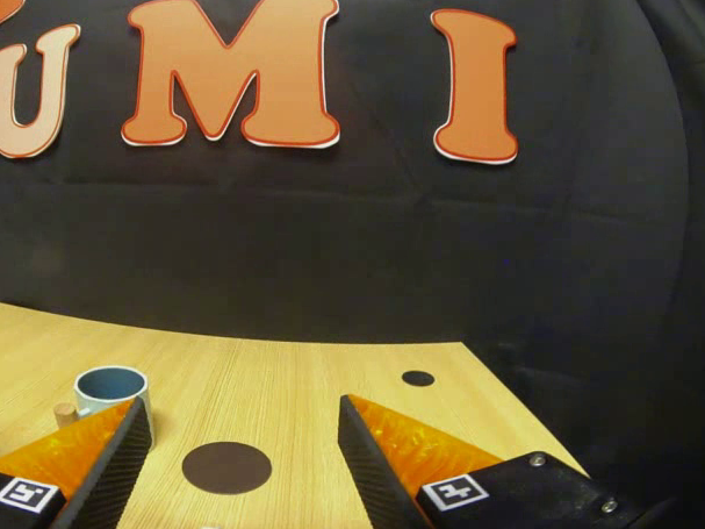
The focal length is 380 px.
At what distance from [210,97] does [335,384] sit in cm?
52.4

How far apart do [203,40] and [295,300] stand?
1.710 ft

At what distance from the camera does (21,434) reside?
9.31 inches

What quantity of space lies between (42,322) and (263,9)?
762mm

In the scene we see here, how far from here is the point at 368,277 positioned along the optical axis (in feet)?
2.031

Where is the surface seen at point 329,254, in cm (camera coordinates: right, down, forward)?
(-3.7, -1.9, 60.0)

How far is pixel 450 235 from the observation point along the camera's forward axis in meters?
0.599

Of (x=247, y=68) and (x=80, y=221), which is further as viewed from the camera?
(x=80, y=221)

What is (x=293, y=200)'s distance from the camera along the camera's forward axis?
0.565m

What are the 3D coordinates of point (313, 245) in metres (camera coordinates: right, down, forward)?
(-0.063, -0.034, 0.594)

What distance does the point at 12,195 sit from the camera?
52.2cm

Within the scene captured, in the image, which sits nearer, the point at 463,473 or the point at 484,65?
the point at 463,473

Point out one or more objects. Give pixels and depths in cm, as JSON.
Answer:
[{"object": "dark round coaster", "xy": [225, 467], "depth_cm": 29.6}]

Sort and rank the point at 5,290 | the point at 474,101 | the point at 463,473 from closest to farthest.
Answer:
the point at 463,473 → the point at 474,101 → the point at 5,290

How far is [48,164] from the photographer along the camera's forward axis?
511 mm

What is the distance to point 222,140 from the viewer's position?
0.524 m

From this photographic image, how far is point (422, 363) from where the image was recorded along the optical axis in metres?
0.590

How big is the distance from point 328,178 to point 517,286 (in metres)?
0.404
